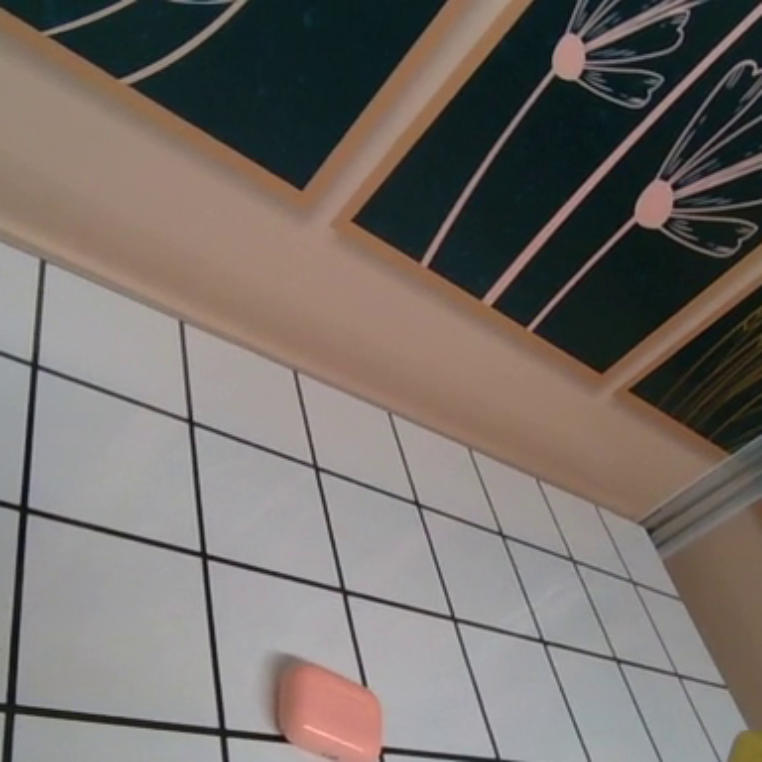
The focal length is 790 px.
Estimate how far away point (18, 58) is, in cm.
43.6
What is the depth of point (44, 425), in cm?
41.2
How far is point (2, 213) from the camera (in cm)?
50.1
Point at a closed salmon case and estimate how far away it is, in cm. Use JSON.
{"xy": [330, 713], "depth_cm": 38.8}
